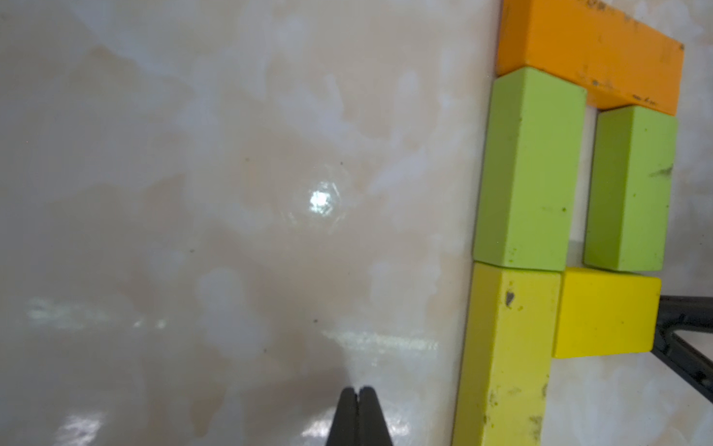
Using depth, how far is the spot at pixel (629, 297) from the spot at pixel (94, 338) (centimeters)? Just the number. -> 17.8
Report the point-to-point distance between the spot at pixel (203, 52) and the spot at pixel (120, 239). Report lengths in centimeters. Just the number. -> 4.7
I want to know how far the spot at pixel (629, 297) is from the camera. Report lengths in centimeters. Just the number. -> 12.9
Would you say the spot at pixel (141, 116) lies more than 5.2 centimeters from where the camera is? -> yes
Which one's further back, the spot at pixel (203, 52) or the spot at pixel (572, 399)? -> spot at pixel (572, 399)
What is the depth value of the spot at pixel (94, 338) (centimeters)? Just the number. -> 7.8
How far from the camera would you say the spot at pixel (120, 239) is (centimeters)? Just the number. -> 7.9
